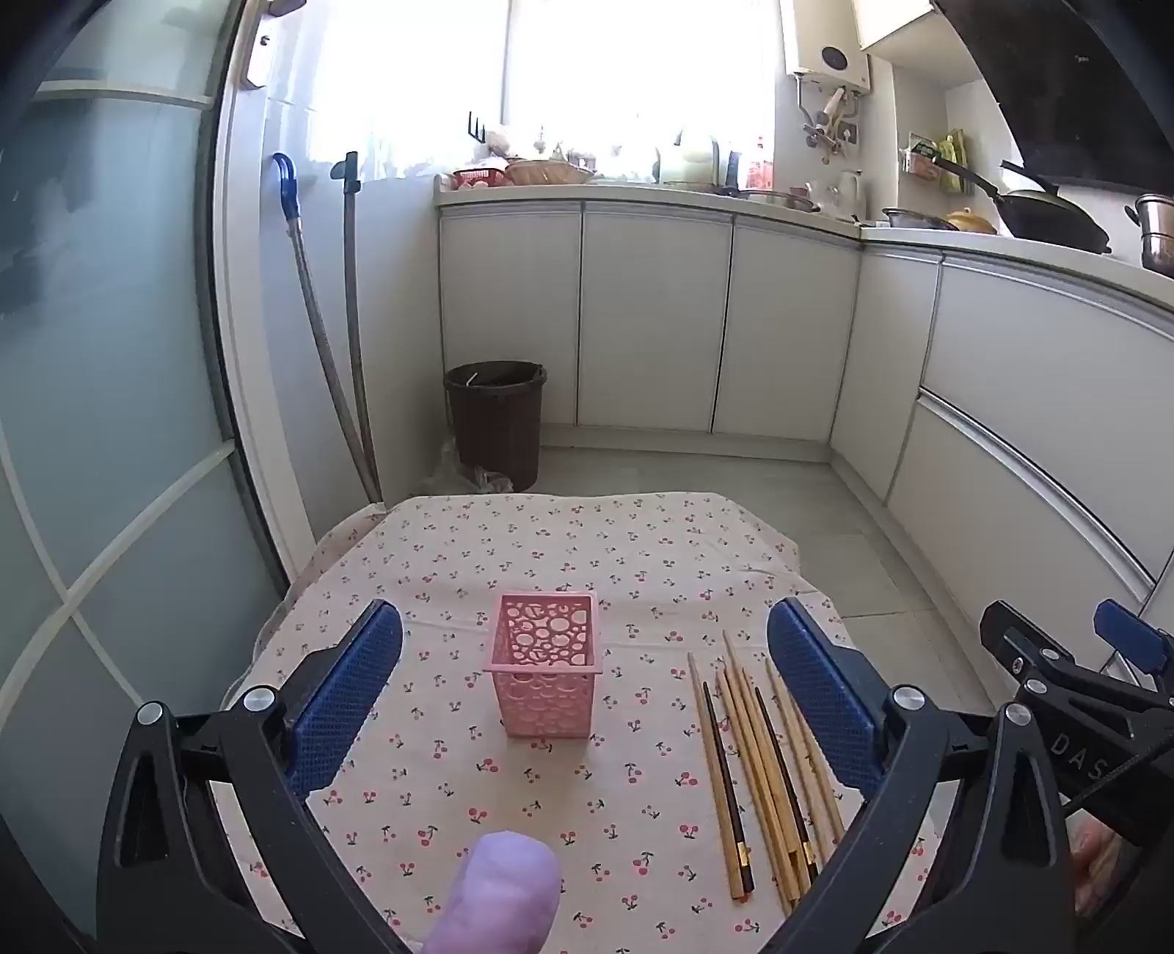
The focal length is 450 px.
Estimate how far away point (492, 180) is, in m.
1.080
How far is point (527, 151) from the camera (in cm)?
141.8
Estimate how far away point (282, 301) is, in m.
0.517
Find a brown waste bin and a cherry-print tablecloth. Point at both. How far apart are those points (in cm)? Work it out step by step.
Brown waste bin: at (494, 423), depth ≈ 104.3 cm
Cherry-print tablecloth: at (513, 544), depth ≈ 54.0 cm
Difference across the image ≈ 24.6 cm
Depth difference = 104.3 − 54.0 = 50.3 cm
Straight-line distance = √(difference across the image² + depth difference²) = √(24.6² + 50.3²) = 56.0 cm
